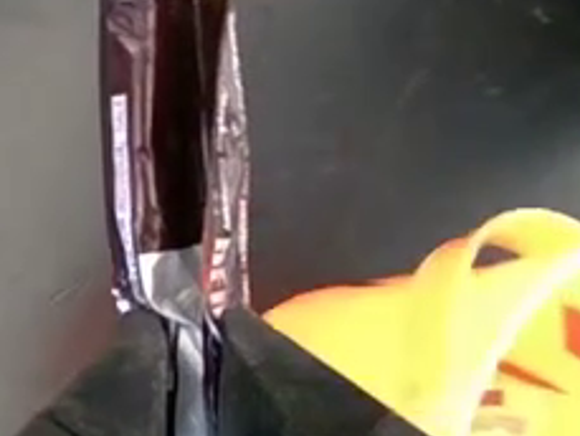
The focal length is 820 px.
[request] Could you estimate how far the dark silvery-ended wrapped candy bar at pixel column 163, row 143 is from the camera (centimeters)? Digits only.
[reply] 11.0
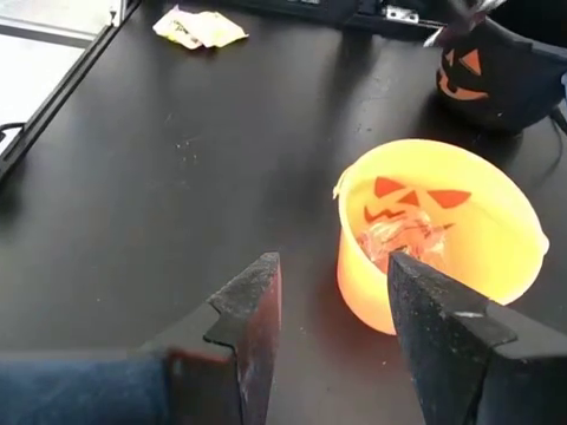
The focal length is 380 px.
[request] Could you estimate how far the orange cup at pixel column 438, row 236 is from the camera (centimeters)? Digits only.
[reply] 34.4
